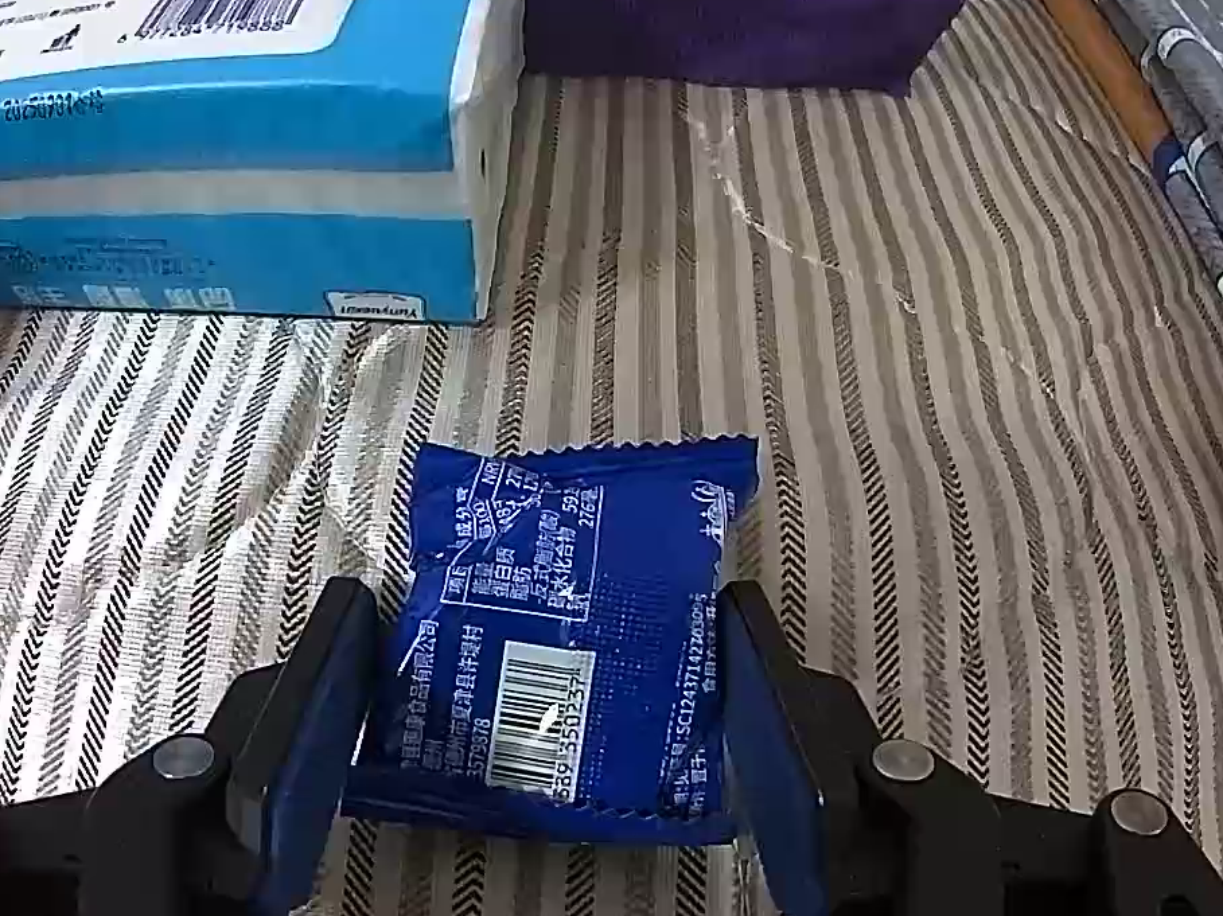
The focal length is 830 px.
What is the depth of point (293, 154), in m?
0.122
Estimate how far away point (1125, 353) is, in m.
0.158
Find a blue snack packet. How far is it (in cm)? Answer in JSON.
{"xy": [569, 630], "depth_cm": 10.6}
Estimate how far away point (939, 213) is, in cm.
18.0
